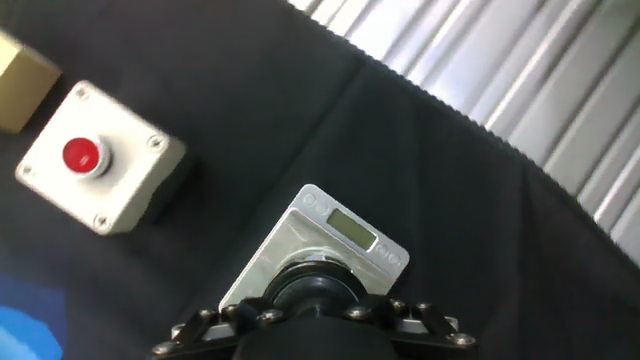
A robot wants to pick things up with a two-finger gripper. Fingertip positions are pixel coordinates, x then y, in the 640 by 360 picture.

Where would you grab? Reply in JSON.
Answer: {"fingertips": [[72, 218], [142, 106]]}

